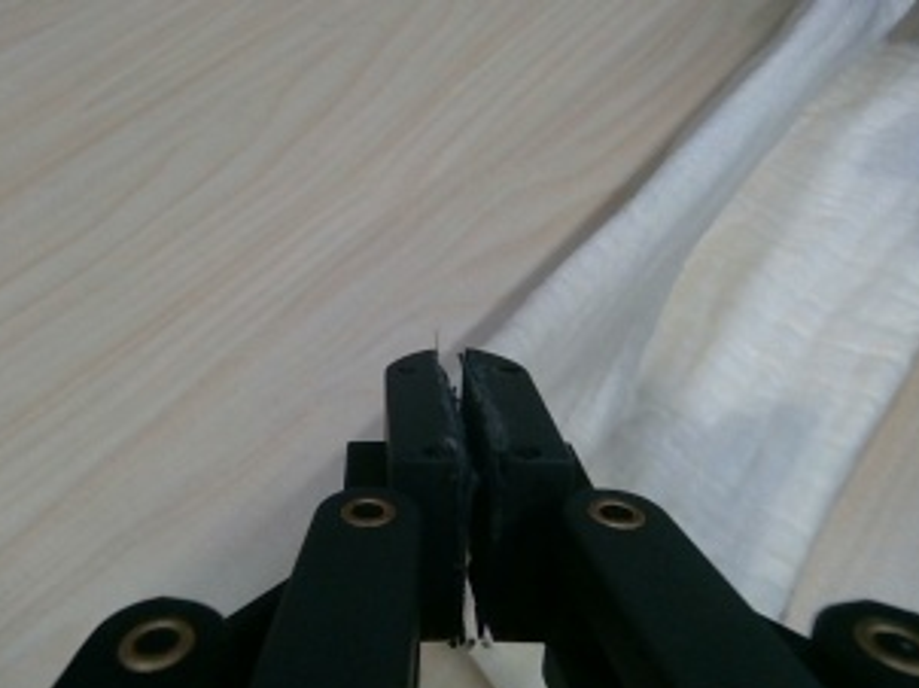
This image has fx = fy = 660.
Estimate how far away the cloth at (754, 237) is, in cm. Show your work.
True size ≈ 9.3 cm
Edges: (665, 166), (910, 361)
Size in pixels = √((910 - 665)² + (361 - 166)²) = 313 px
Distance = focal length × true size / size in pixels = 660 × 9.3 / 313 = 19.6 cm
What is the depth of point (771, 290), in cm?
20.4
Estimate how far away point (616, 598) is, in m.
0.061
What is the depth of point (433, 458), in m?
0.082
